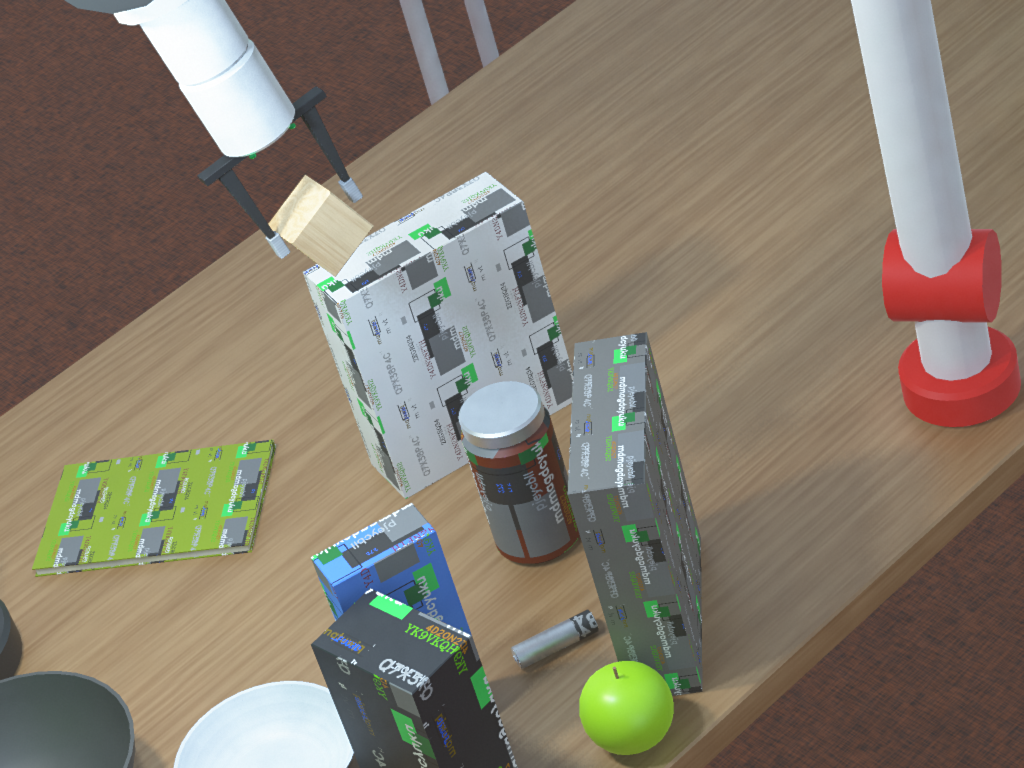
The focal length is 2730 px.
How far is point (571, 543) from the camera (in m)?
2.11
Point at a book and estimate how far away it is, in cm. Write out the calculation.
Location: (156, 508)
Edge pixels: (47, 522), (264, 495)
Size in the image = √((264 - 47)² + (522 - 495)²) = 219 px
True size ≈ 18.9 cm
Distance from the camera = focal length · true size / size in the image = 2730 · 18.9 / 219 = 235.6 cm
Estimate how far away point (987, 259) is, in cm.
204.4
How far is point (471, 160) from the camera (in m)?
2.56
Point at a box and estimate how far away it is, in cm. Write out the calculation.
Location: (440, 326)
Edge pixels: (345, 390), (545, 281)
Size in the image = √((545 - 345)² + (390 - 281)²) = 228 px
True size ≈ 18.2 cm
Distance from the camera = focal length · true size / size in the image = 2730 · 18.2 / 228 = 217.9 cm
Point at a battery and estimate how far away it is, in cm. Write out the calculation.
Location: (554, 639)
Edge pixels: (514, 659), (594, 619)
Size in the image = √((594 - 514)² + (659 - 619)²) = 89 px
True size ≈ 6.7 cm
Distance from the camera = focal length · true size / size in the image = 2730 · 6.7 / 89 = 205.5 cm
